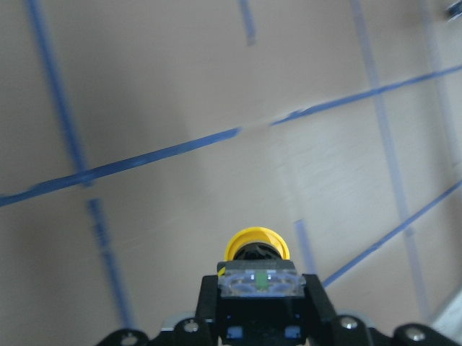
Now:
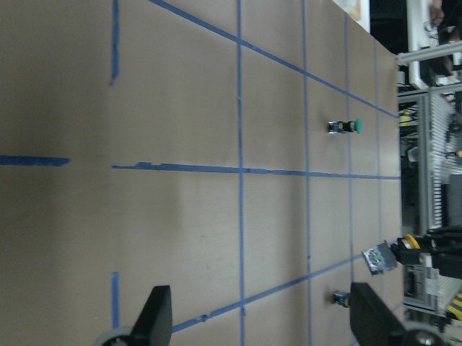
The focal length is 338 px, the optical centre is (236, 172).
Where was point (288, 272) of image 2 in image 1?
[440, 184]
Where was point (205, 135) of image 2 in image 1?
[336, 66]
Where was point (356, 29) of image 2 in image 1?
out of view
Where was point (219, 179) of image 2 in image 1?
[359, 106]
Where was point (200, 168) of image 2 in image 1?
[340, 101]
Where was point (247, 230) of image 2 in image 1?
[395, 151]
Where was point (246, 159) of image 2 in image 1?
[378, 78]
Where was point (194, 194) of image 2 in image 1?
[341, 129]
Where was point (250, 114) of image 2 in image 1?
[370, 27]
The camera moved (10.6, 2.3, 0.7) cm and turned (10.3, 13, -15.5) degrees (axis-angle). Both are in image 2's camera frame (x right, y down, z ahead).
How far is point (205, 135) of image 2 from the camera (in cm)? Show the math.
Match in image 1: (336, 66)
Lens distortion: small
Without the rotation = (336, 66) rotated by (-10.3, -13, 15.5) degrees = (270, 151)
Shift in x = 270 − 205 = 65 px
Pixels from centre = 270 − 236 = 34 px
Depth = (focal length × move right − pixels from centre × move ahead) / shift = (338 × 10.6 − 34 × 0.7) / 65 = (3582.8 − 23.8) / 65 = 3559 / 65 = 54.8 cm
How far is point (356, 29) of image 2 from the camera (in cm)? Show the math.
Match in image 1: out of view, so can't triangulate
Depth ≈ 95.9 cm
